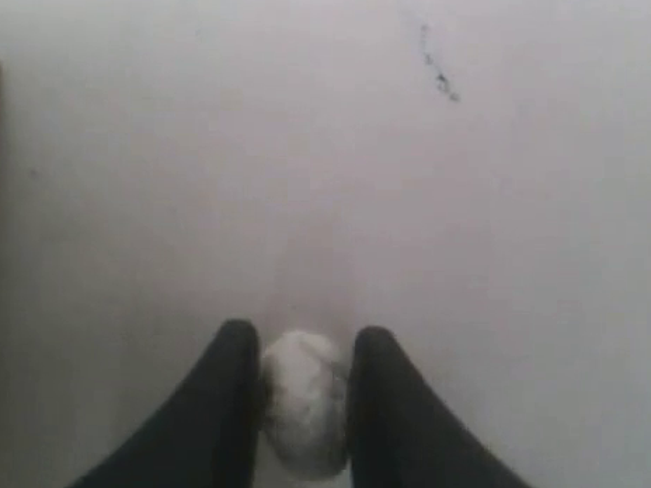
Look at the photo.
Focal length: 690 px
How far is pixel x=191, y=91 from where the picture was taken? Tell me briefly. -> About 0.127 m from the camera.
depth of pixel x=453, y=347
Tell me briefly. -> Looks like 0.123 m.
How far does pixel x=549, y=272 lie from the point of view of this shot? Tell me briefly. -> Depth: 0.122 m.
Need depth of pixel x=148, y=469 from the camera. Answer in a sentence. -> The camera is 0.075 m from pixel x=148, y=469.
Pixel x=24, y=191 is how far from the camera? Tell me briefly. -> Somewhere near 0.130 m.
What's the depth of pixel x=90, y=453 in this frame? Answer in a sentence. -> Pixel x=90, y=453 sits about 0.128 m away.
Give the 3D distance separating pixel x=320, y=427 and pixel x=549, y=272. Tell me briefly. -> 0.047 m
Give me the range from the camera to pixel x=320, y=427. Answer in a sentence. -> Pixel x=320, y=427 sits about 0.114 m away.
